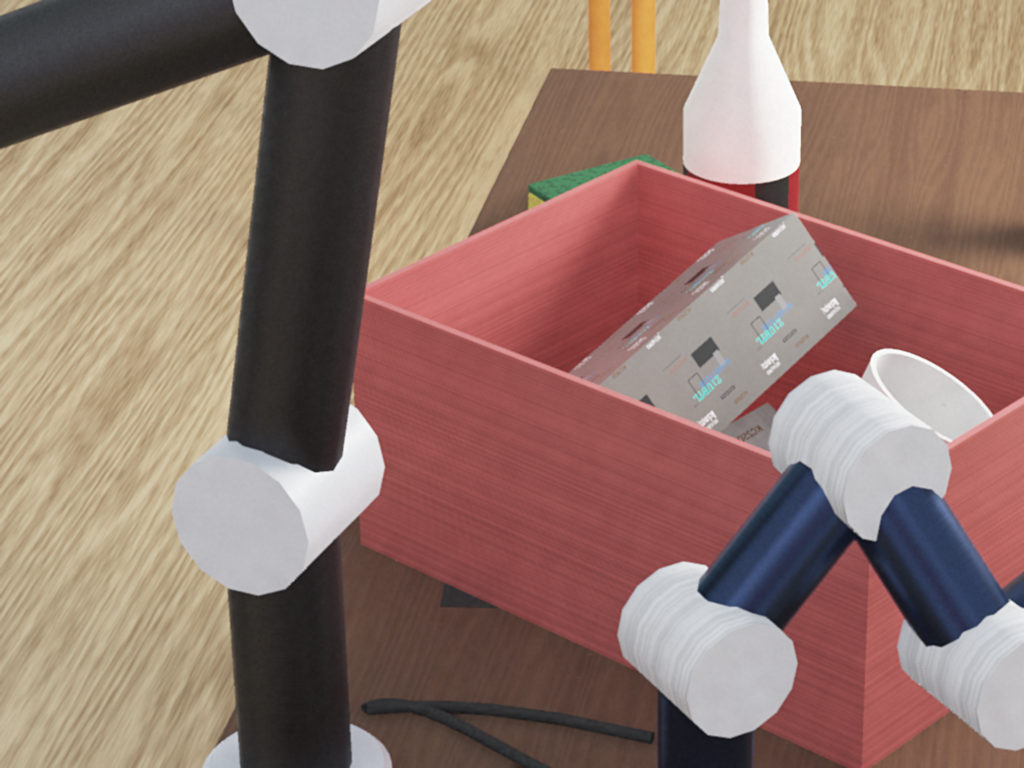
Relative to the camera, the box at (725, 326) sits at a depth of 1.80 meters.
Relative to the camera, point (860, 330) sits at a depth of 1.91 meters.
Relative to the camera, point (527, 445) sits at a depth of 1.77 meters.
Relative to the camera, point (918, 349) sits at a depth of 1.89 meters.
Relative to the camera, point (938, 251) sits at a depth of 2.27 meters.
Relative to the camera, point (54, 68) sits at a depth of 1.43 meters.
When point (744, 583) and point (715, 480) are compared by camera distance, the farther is point (715, 480).
